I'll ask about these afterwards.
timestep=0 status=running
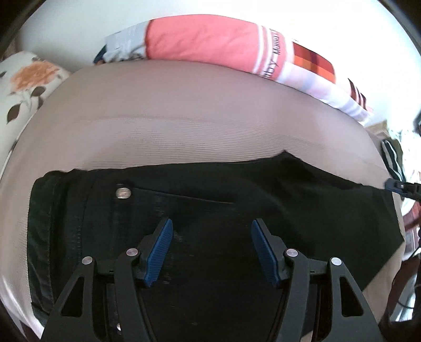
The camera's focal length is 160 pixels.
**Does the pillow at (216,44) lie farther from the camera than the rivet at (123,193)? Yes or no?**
yes

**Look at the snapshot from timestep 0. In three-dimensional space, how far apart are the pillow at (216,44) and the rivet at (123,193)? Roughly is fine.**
40 cm

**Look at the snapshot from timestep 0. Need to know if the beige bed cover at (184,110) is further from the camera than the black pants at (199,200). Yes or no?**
yes

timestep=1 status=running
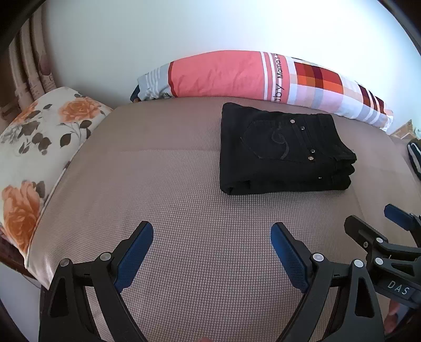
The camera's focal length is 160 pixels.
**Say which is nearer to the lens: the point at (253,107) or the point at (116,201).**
the point at (116,201)

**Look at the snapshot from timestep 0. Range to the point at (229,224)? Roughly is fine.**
14 cm

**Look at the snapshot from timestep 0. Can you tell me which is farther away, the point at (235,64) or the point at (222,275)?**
the point at (235,64)

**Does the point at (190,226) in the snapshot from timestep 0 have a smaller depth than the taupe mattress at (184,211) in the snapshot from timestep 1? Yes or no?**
yes

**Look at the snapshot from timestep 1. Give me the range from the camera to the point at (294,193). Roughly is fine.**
24 cm

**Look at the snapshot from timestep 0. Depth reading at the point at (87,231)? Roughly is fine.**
11 cm

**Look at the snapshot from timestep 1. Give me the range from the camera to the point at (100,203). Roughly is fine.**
25 cm

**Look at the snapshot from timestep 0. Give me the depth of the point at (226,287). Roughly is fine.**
11 cm

